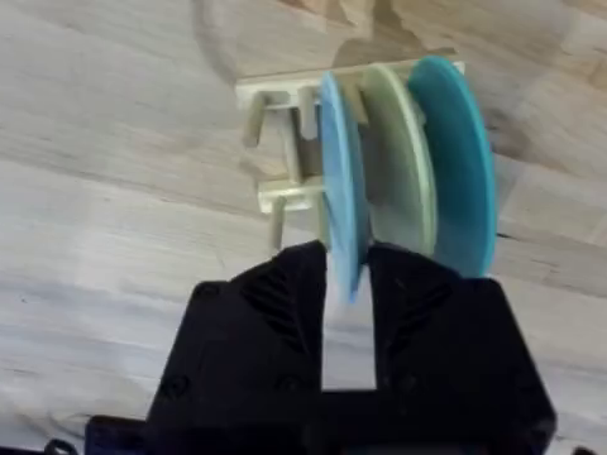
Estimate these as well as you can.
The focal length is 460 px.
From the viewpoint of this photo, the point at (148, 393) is 42.1 centimetres away.
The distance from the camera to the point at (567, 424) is 44.9 centimetres.
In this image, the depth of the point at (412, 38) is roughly 25.0 centimetres.
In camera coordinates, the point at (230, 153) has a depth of 29.2 centimetres.
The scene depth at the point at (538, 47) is 25.0 centimetres.
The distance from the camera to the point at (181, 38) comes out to 25.5 centimetres.
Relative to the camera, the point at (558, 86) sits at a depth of 26.2 centimetres.
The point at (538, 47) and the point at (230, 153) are 19.1 centimetres apart.
